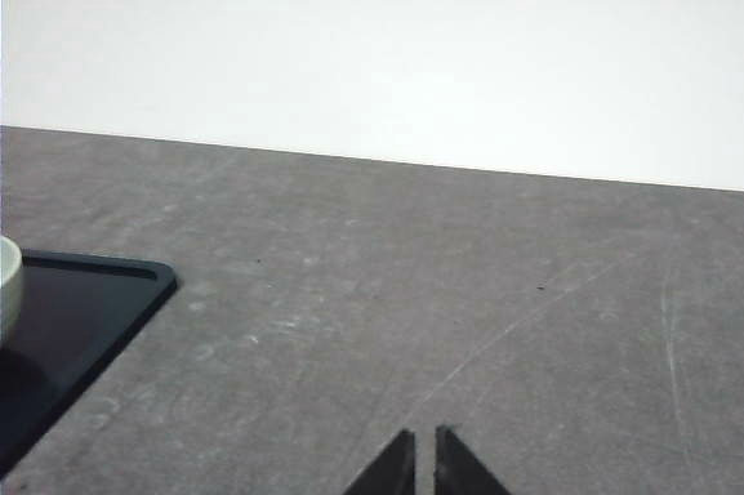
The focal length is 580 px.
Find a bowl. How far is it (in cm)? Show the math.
Pixel: (9, 252)
Endpoints: (11, 241), (11, 331)
Size in the image = 331 − 241 = 90 px
Real size ≈ 5.2 cm
Distance = focal length × real size / size in the image = 580 × 5.2 / 90 = 33.5 cm
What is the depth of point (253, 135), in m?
0.713
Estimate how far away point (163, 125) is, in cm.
71.5
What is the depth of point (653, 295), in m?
0.465
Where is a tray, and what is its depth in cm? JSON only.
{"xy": [87, 303], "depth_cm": 38.9}
